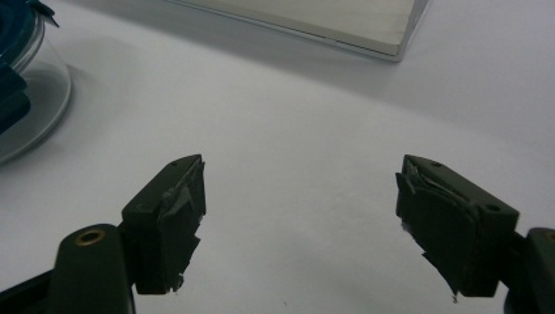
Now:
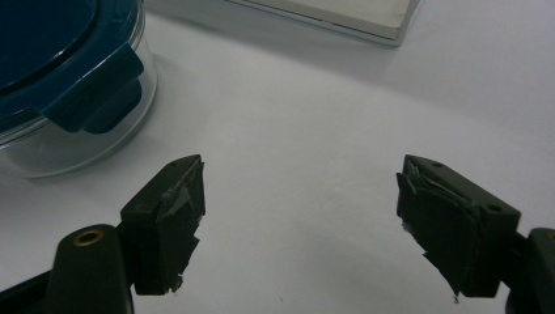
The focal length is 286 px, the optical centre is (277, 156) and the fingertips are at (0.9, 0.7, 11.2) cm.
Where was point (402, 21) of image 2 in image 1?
[402, 38]
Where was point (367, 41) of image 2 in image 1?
[368, 57]
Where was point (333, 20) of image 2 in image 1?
[335, 37]
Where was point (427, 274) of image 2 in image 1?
[424, 279]
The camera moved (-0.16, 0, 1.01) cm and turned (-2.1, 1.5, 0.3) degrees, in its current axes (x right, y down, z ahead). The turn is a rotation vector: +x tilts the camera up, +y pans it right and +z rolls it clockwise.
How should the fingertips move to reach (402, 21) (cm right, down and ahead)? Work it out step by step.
Same point in image 1: (402, 38)
Lens distortion: small
With the camera's turn undone = (402, 38) rotated by (2.1, -1.5, -0.3) degrees = (394, 26)
Disparity in x = 394 - 402 = -8 px, too small to triangulate
Depth by eye ≈ 20.9 cm
Right of the camera ≈ 9.3 cm
Down from the camera ≈ -10.0 cm
Offset = (right, down, depth) - fingertips = (9.3, -10.0, 20.9) - (0.9, 0.7, 11.2) = (8.4, -10.7, 9.7) cm
Would the fingertips close on that exact spot? no
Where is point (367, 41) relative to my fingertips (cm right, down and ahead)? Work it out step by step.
Same point in image 1: (368, 57)
Lens distortion: small
With the camera's turn undone = (368, 57) rotated by (2.1, -1.5, -0.3) degrees = (360, 45)
Disparity in x = 360 - 367 = -7 px, too small to triangulate
Depth by eye ≈ 22.3 cm
Right of the camera ≈ 7.1 cm
Down from the camera ≈ -9.1 cm
Offset = (right, down, depth) - fingertips = (7.1, -9.1, 22.3) - (0.9, 0.7, 11.2) = (6.2, -9.8, 11.1) cm
Would the fingertips close on that exact spot? no
